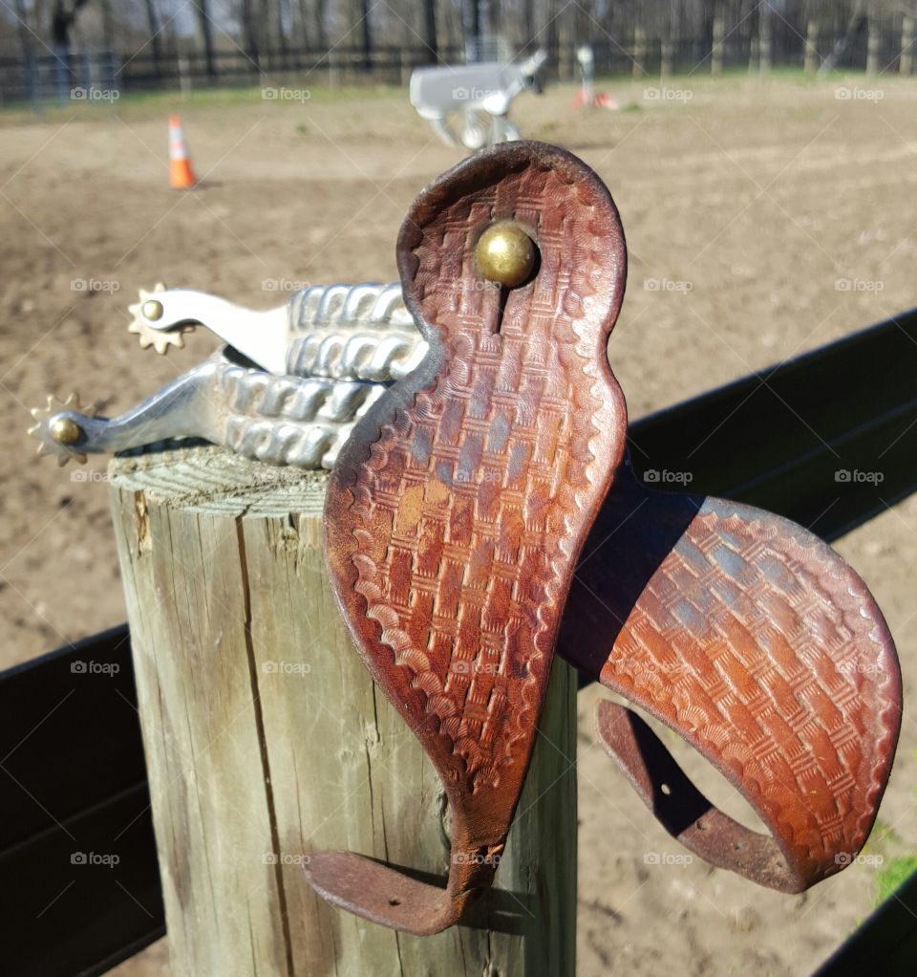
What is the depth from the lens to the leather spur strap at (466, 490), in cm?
27.3
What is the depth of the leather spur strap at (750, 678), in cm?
27.6
